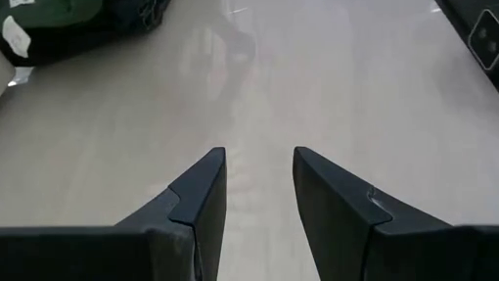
- Suppose the left side of the image were blacked out. Would the white tag at (17, 37) be hidden?
A: no
B: yes
- B: yes
- Scanning the camera image from right to left, does the white tag at (17, 37) show up earlier than the gripper?
A: no
B: yes
- A: no
